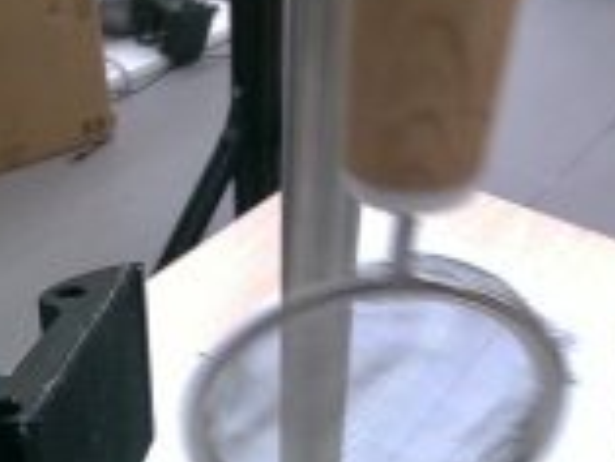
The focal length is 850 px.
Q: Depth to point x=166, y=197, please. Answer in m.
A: about 1.81 m
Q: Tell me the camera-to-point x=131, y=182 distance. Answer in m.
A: about 1.85 m
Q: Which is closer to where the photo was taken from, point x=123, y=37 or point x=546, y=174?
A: point x=546, y=174
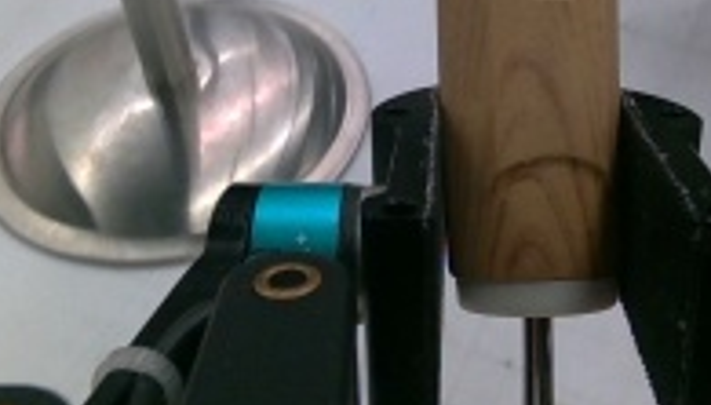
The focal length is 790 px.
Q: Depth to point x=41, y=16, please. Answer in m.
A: about 0.36 m
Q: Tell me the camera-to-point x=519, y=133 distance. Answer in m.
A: about 0.08 m
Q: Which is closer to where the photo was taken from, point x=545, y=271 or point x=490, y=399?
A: point x=545, y=271
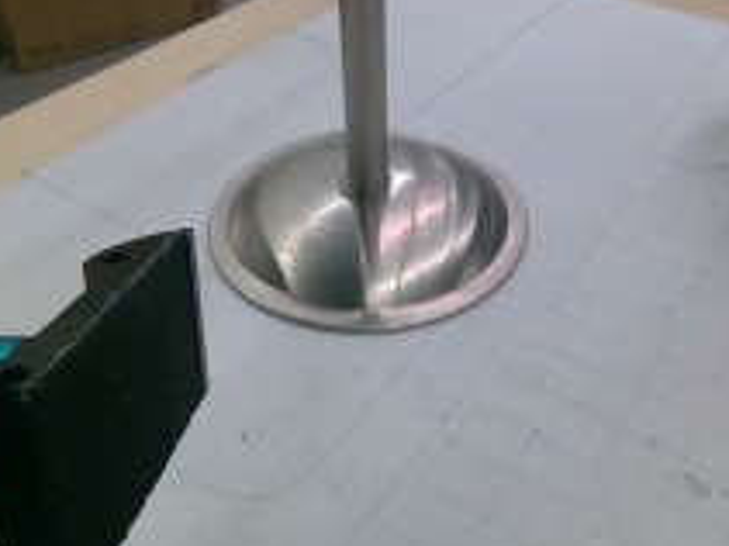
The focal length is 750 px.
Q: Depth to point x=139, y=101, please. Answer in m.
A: about 0.46 m
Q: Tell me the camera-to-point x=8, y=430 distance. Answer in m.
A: about 0.07 m
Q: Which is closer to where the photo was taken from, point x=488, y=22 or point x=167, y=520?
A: point x=167, y=520
